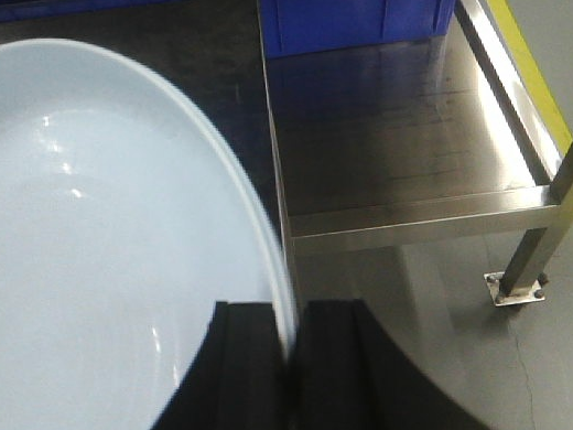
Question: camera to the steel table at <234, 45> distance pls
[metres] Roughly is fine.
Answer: Roughly 0.43 metres

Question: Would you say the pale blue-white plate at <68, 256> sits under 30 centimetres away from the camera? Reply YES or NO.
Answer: YES

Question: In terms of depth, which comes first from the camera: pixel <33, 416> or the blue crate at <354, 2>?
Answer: Pixel <33, 416>

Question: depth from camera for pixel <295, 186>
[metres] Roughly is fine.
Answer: Roughly 0.88 metres

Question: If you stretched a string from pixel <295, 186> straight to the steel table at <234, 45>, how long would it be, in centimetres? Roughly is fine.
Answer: Roughly 46 centimetres

